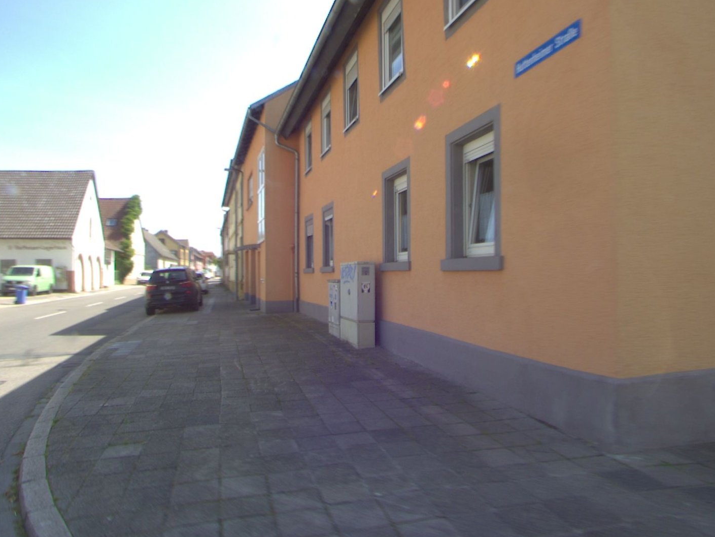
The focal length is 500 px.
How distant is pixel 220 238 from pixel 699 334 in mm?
56646

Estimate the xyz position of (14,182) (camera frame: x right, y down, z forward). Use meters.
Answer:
(-28.70, -6.92, 39.63)

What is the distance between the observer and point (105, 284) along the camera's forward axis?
153ft

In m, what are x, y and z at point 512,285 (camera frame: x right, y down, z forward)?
(1.52, 0.17, 5.07)

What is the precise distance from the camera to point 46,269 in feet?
110

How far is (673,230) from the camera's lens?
408 centimetres

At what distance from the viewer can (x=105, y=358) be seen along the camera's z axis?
797 centimetres

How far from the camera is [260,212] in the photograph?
1838 centimetres

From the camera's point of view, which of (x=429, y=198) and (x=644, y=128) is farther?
(x=429, y=198)

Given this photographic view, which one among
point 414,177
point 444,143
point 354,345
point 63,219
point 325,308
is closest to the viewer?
point 444,143

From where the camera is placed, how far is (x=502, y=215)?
17.1 ft

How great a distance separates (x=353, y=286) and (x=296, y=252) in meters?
7.72

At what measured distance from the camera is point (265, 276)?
1611 cm

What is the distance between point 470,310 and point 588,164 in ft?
7.26

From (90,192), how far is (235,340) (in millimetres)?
37854

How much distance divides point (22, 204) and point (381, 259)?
1563 inches

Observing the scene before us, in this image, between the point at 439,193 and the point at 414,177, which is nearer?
the point at 439,193

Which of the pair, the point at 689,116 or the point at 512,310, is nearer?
the point at 689,116

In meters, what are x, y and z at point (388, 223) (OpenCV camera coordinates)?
(0.52, -0.74, 8.60)

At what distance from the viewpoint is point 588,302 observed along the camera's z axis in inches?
164

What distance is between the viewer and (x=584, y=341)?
13.8 feet

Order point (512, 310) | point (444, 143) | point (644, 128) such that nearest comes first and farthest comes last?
point (644, 128) < point (512, 310) < point (444, 143)

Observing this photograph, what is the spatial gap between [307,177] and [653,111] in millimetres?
11697
